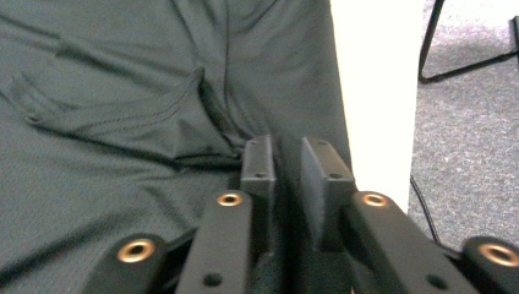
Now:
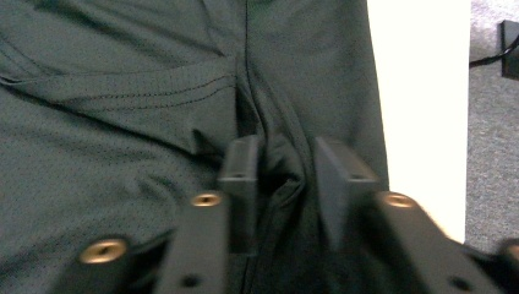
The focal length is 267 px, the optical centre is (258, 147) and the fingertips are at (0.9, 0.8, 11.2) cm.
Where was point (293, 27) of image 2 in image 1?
[266, 52]
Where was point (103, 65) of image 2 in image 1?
[108, 98]
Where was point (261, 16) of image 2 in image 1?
[239, 44]
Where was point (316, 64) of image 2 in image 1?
[288, 81]
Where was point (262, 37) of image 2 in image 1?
[240, 62]
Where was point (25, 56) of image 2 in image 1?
[47, 97]
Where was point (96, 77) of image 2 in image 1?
[102, 106]
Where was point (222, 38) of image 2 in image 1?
[206, 66]
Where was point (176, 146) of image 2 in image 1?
[167, 159]
